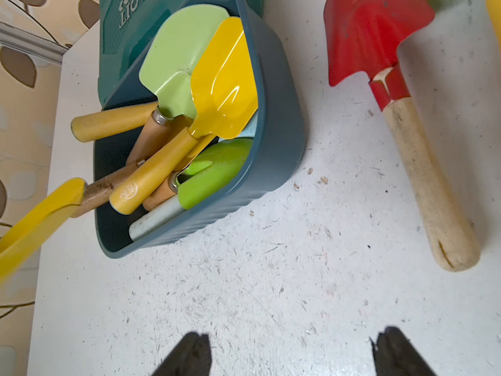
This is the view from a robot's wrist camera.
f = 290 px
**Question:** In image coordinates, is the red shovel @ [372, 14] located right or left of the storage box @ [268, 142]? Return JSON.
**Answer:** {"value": "right"}

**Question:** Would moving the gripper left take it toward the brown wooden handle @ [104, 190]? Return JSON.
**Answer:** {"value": true}

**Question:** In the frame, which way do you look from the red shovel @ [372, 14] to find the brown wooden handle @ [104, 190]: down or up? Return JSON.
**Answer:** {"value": "down"}

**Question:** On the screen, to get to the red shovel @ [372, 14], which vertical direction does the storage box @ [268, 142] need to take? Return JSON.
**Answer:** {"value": "up"}

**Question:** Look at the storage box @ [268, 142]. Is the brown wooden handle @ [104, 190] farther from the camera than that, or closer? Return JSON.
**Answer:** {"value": "farther"}

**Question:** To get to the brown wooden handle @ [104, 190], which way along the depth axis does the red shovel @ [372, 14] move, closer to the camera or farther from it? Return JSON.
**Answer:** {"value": "farther"}

